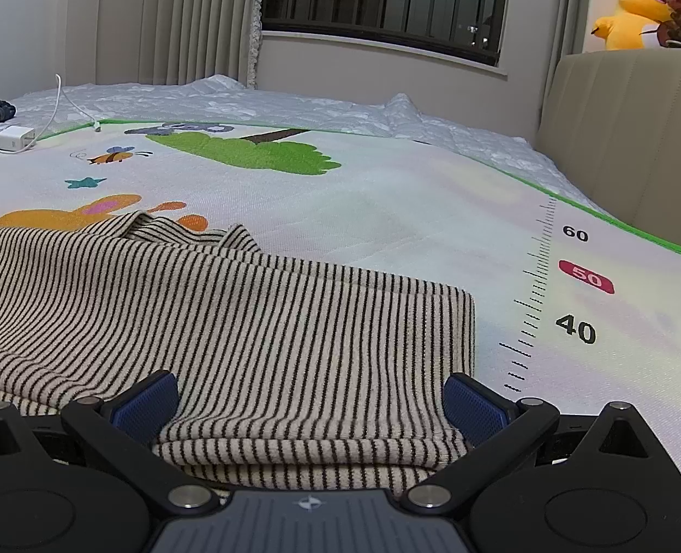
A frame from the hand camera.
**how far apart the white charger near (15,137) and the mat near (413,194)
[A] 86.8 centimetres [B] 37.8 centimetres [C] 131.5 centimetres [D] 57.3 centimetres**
D

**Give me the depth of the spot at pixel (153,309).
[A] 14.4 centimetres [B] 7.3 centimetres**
A

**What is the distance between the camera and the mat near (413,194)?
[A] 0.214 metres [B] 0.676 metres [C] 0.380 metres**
C

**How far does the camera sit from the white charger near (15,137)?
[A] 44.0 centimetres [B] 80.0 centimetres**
A

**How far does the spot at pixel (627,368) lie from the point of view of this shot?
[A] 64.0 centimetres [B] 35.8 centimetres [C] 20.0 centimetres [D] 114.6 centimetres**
C

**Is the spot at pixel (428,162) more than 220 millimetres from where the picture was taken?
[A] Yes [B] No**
A

